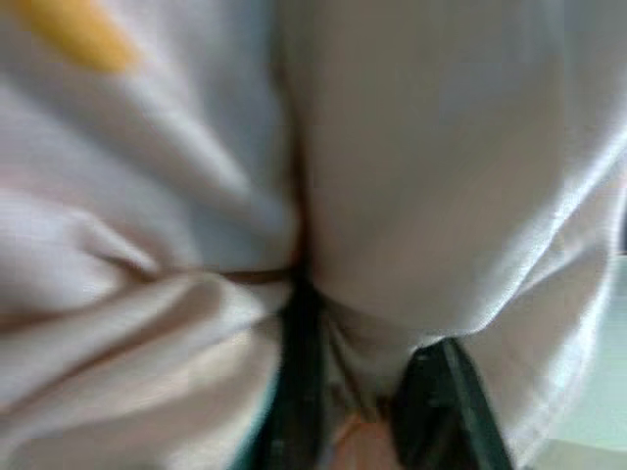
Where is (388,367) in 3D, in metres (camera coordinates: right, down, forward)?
(0.015, 0.027, 0.081)

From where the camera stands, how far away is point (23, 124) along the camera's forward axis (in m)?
0.074

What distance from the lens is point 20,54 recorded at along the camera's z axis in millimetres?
69

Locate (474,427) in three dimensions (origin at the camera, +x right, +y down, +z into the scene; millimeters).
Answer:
(27, 33, 67)

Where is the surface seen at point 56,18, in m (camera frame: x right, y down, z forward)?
(-0.045, -0.037, 0.068)

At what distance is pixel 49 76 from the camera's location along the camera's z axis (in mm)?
73

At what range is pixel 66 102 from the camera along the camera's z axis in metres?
0.077

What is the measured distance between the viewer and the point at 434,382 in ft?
0.238

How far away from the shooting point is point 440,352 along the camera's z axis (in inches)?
2.94

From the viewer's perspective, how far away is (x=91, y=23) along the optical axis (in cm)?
7.2

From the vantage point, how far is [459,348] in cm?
7.6

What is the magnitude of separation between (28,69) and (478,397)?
0.326 ft

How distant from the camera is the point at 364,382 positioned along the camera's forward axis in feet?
0.277
